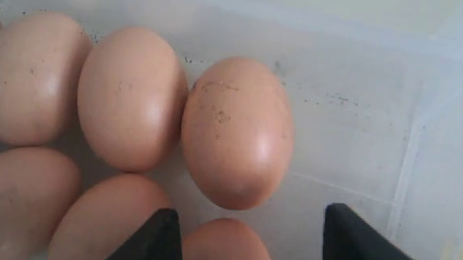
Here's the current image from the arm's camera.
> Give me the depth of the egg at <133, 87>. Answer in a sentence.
The distance from the camera to the egg at <133, 87> is 0.139 meters.
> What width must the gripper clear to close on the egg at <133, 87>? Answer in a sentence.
Side to side, the width of the egg at <133, 87> is about 0.037 meters.
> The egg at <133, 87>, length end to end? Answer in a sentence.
The longest side of the egg at <133, 87> is approximately 0.054 meters.
